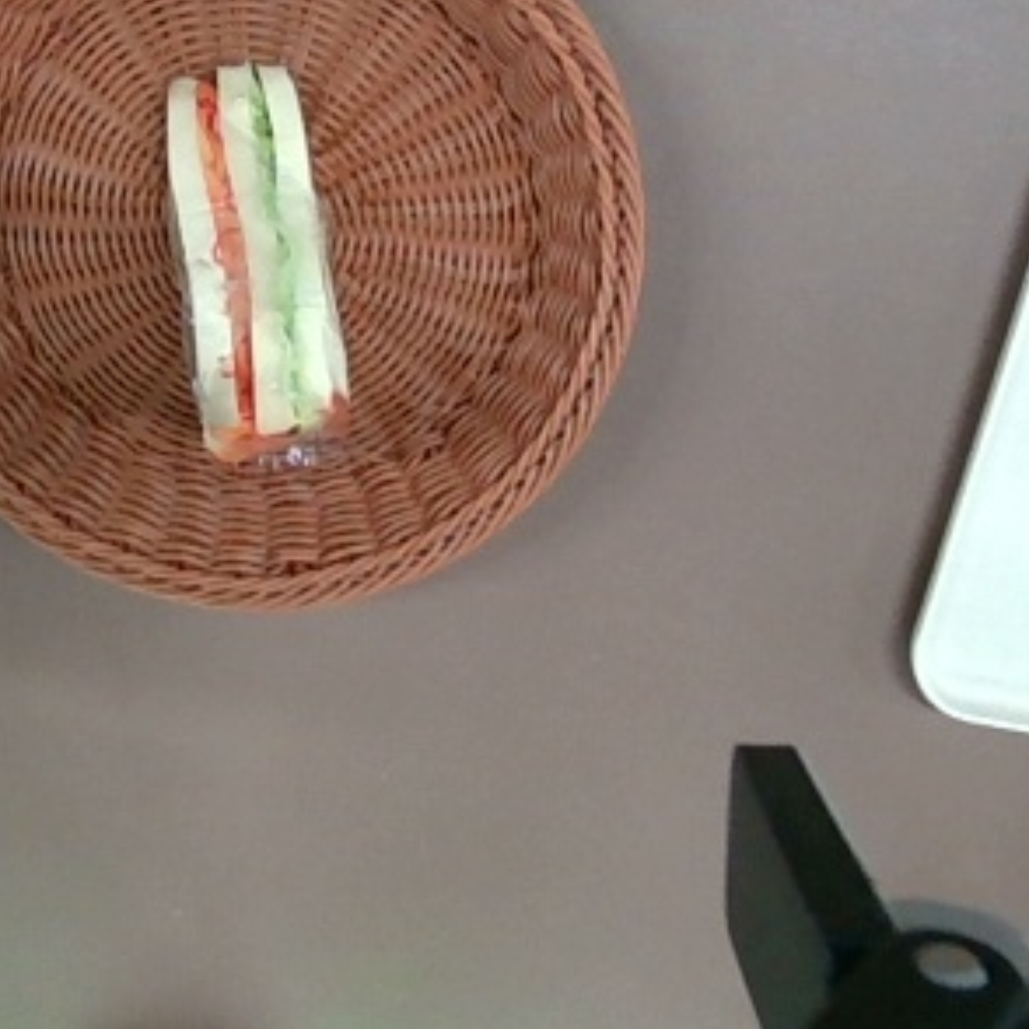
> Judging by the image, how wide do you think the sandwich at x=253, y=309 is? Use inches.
1.9
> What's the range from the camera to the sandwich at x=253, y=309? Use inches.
18.2
